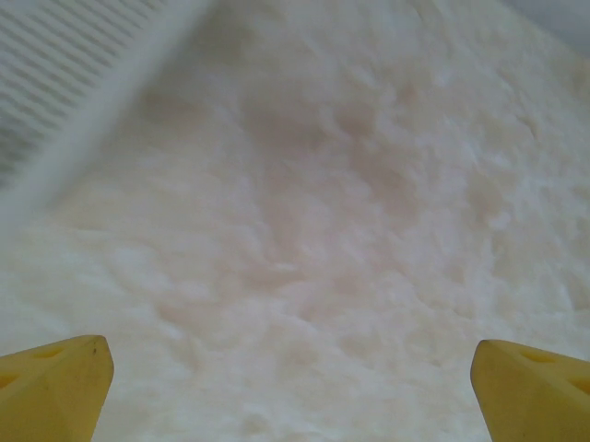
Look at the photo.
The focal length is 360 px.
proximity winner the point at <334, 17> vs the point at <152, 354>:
The point at <152, 354>
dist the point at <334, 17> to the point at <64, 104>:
224 millimetres
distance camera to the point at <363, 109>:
300 millimetres
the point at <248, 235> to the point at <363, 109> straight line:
144 millimetres
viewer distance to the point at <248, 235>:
259 millimetres
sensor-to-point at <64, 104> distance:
242 millimetres
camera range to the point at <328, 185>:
281 millimetres
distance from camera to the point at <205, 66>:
272 millimetres
